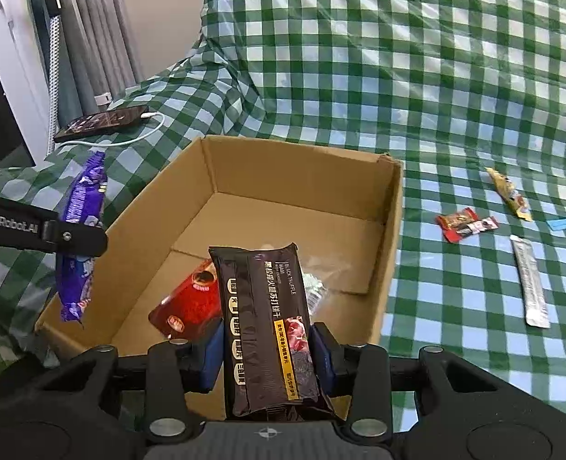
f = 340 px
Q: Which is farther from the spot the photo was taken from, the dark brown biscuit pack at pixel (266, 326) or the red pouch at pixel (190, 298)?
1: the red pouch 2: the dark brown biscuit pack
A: 1: the red pouch
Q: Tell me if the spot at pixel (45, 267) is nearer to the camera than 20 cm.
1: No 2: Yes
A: 1: No
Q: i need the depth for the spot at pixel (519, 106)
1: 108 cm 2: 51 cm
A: 2: 51 cm
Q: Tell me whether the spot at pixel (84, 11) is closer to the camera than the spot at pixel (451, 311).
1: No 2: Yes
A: 1: No
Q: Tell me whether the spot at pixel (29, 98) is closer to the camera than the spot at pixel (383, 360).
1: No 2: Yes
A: 1: No
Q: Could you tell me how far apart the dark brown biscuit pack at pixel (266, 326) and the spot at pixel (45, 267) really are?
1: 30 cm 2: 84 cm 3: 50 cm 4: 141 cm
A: 1: 30 cm
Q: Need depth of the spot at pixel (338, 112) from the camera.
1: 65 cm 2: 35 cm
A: 1: 65 cm
